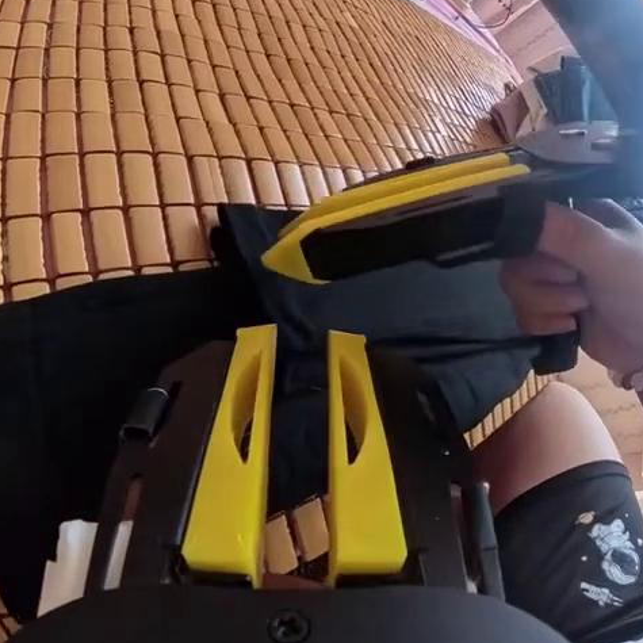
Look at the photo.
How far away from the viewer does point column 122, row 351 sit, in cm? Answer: 17.1 centimeters
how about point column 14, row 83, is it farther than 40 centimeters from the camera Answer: no
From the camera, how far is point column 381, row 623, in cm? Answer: 4.5 centimeters
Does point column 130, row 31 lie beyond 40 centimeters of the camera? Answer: no
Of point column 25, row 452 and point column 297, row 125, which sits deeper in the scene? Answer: point column 297, row 125
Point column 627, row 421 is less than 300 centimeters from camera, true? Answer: yes
